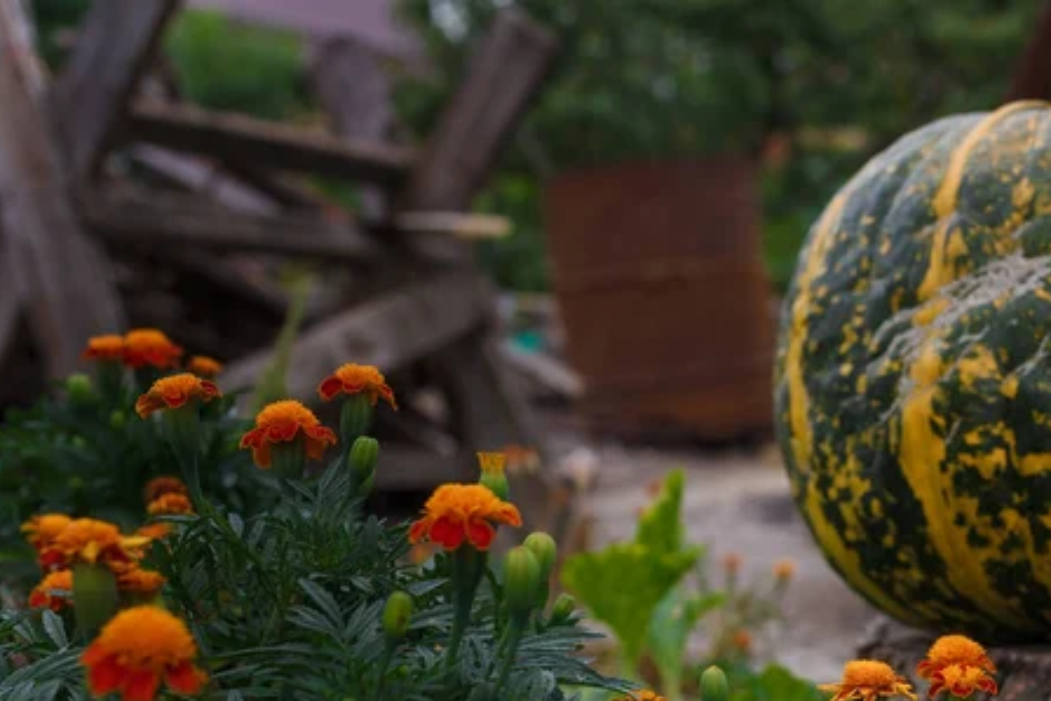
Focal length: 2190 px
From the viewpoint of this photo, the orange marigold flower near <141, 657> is 762 mm away.
